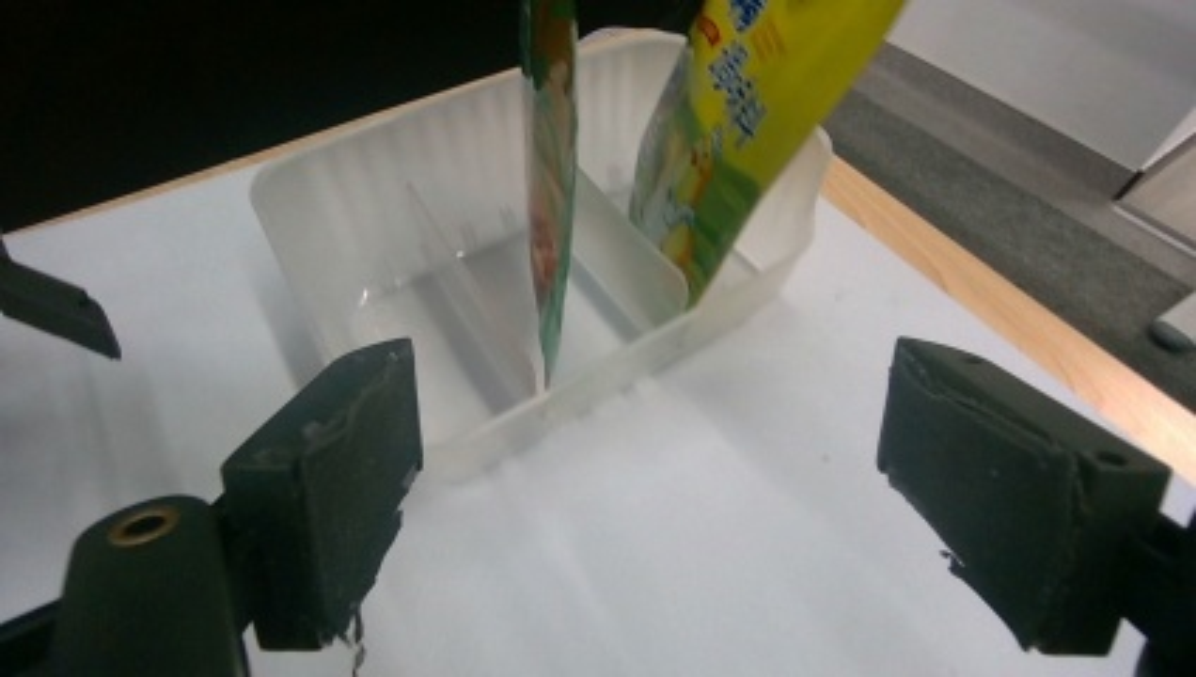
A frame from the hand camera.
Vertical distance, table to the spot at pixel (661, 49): 8.3 centimeters.
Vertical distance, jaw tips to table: 16.3 centimeters.
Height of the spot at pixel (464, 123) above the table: 7.8 centimeters.
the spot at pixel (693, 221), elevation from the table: 7.8 centimeters.
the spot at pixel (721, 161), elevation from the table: 10.6 centimeters.
